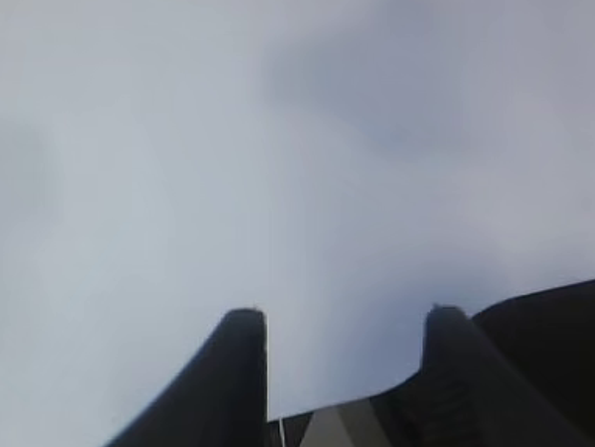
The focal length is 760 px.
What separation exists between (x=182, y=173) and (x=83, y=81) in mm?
50

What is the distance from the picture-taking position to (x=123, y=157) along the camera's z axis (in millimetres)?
292

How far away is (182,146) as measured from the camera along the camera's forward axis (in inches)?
11.56

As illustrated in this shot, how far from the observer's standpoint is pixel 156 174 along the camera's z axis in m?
0.29

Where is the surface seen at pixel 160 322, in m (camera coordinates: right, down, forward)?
(-0.052, 0.037, 0.297)

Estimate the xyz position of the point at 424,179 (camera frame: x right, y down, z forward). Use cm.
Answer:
(5.1, -1.8, 30.2)

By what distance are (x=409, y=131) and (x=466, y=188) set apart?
3.3cm

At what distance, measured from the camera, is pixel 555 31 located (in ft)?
0.99

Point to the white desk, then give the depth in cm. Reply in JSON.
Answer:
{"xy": [302, 48], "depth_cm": 29.4}

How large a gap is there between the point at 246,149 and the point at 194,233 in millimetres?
38

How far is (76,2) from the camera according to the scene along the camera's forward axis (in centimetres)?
28.6

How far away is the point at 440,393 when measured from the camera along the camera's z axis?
104mm

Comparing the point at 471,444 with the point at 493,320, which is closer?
the point at 471,444

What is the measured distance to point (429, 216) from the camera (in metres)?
0.30

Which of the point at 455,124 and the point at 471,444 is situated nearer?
the point at 471,444

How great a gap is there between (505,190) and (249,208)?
103 mm

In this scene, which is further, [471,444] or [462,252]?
[462,252]

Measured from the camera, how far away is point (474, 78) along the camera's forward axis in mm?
301
